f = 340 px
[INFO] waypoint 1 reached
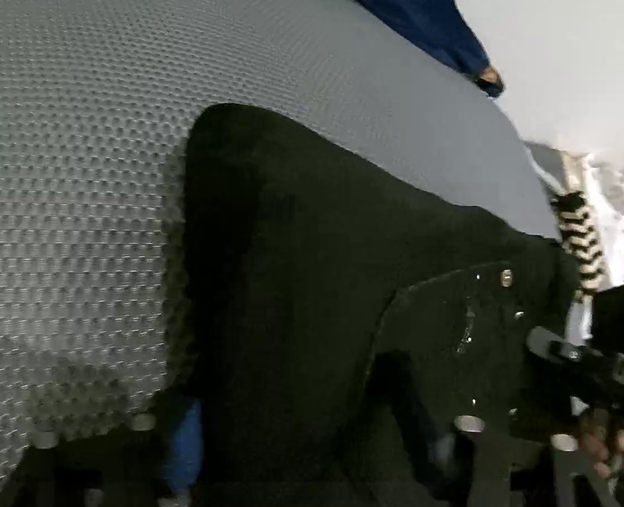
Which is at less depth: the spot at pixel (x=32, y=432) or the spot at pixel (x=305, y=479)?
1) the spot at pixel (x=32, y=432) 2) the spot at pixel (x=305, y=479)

1

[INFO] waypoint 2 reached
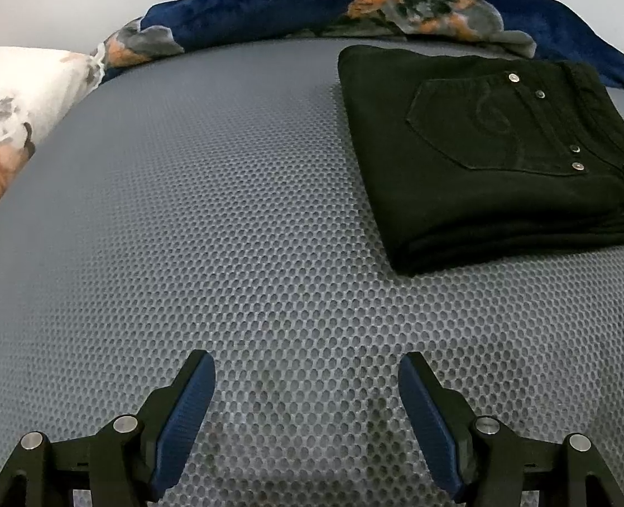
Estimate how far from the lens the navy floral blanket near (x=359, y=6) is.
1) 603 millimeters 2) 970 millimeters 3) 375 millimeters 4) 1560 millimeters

3

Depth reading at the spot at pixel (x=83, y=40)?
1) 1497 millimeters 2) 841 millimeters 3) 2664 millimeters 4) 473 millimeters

4

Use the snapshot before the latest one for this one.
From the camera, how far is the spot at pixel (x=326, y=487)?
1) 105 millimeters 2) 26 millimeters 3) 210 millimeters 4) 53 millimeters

1

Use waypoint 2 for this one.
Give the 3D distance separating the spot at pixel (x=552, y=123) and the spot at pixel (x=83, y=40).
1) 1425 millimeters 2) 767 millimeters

2

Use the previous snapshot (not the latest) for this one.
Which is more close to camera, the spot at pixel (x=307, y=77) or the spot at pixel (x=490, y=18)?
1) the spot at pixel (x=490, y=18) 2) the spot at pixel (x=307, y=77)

2

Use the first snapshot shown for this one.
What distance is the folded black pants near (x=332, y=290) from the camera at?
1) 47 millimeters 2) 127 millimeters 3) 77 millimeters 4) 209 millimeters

2

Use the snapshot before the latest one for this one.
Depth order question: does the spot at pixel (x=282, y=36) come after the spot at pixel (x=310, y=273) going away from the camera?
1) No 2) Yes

2

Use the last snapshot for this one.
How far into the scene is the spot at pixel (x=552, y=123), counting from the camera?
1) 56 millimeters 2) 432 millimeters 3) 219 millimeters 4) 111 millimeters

3

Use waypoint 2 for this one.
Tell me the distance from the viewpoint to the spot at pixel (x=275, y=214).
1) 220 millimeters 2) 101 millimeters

1

